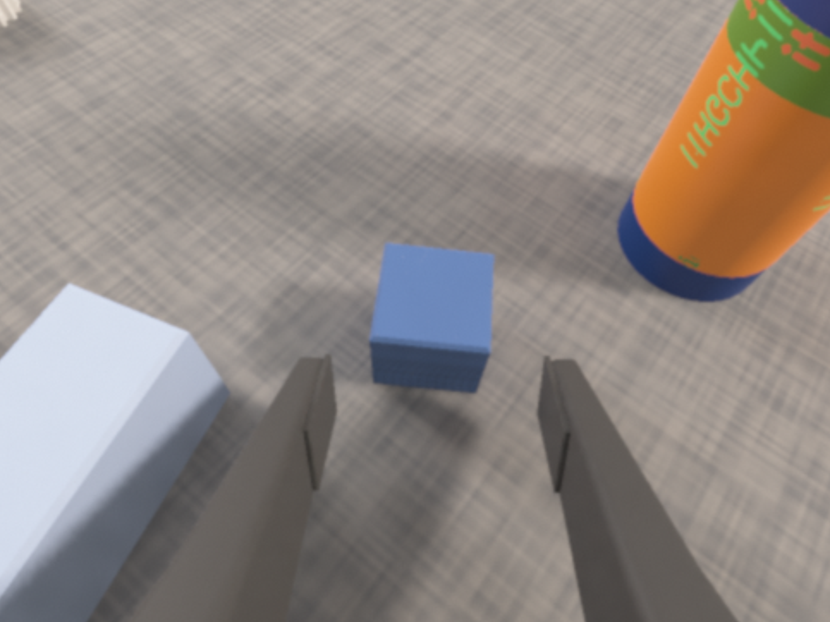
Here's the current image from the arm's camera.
Query: distance left right from fingers to the block near (38,497)? Give it in inches. Tell me briefly.
Result: Just about 2.8 in left.
Query: distance left right from fingers to the bottle near (813,79)? Give it in inches. Tell me briefly.
Result: Just about 2.9 in right.
Query: Estimate the sideways and vertical offset of the block near (432,318) from the gripper's line of sight. Give it in inches. Reply in plain English.
Result: 0.0 in left and 0.5 in up to line up with the block near (432,318).
Query: How much distance separates the camera from the block near (432,318)? Give it in inches. Tell me briefly.
Result: 5.2 in from the camera.
Query: How far ahead of the fingertips, in the direction they point, is the bottle near (813,79)? Give it in inches. Tell me briefly.
Result: The bottle near (813,79): 0.5 in.
